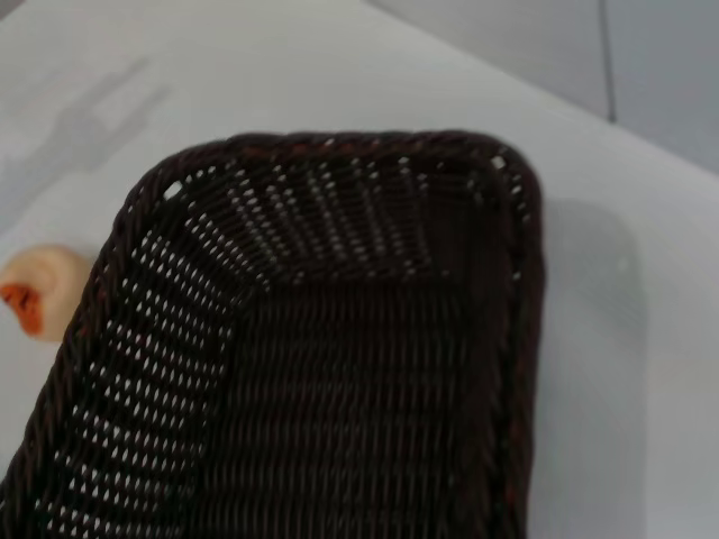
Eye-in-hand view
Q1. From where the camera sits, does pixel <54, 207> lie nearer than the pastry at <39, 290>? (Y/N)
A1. N

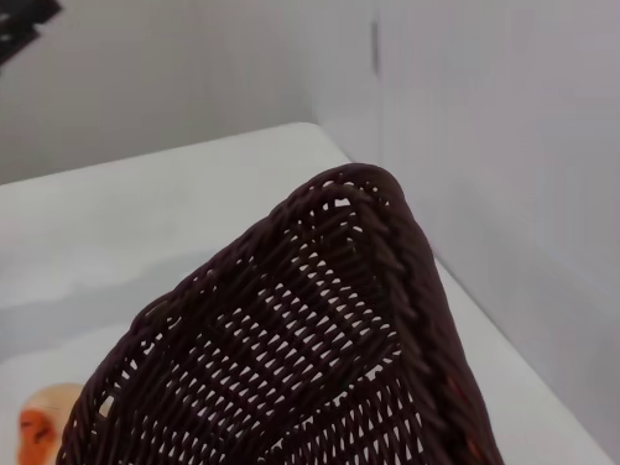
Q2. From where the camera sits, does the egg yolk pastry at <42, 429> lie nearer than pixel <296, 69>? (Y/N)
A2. Y

